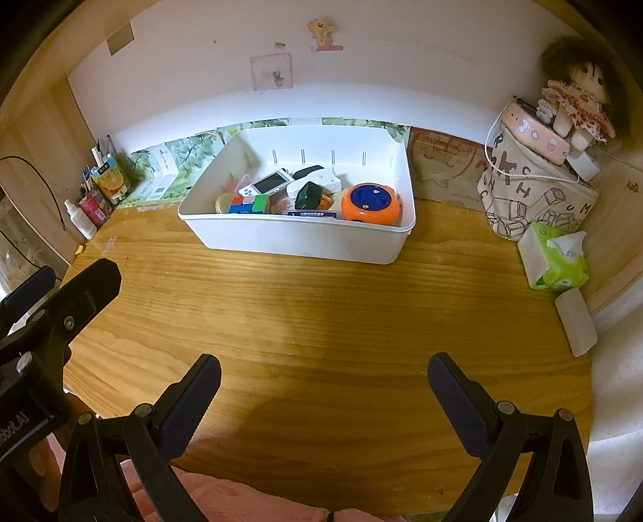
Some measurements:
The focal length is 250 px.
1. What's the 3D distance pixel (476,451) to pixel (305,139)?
approx. 48.1 centimeters
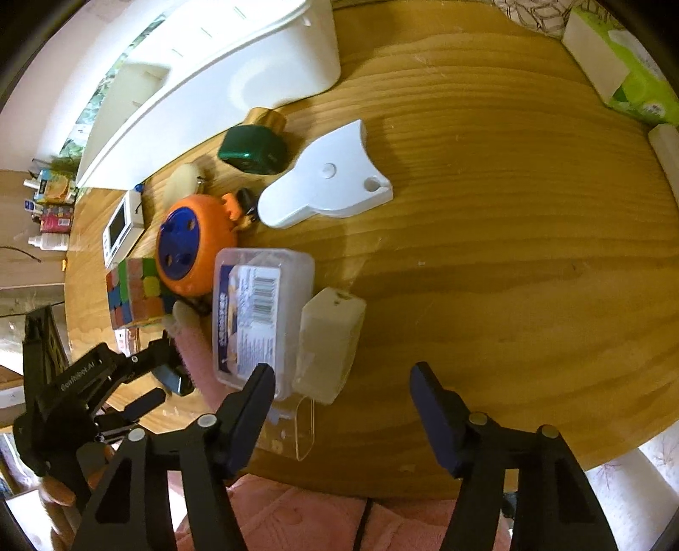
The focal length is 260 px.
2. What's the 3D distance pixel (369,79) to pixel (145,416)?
approx. 43.6 centimeters
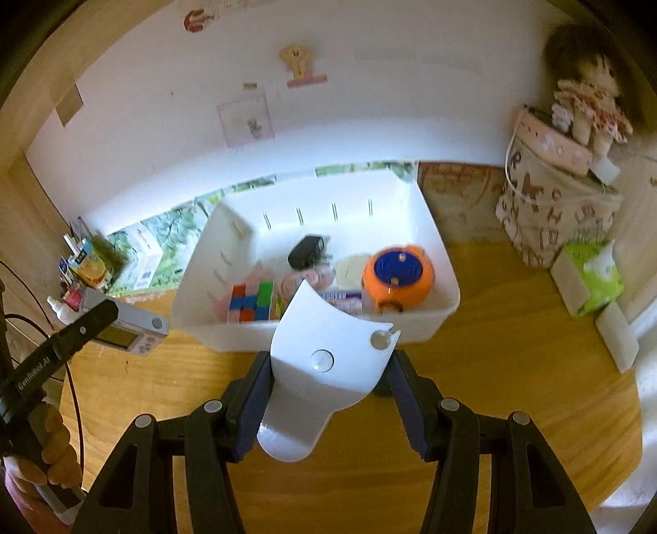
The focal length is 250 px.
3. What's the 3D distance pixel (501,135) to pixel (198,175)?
approx. 48.3 centimeters
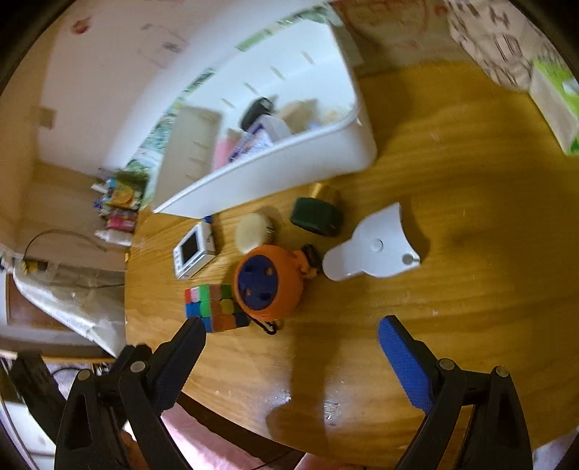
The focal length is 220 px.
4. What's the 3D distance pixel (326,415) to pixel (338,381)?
approx. 4.7 centimeters
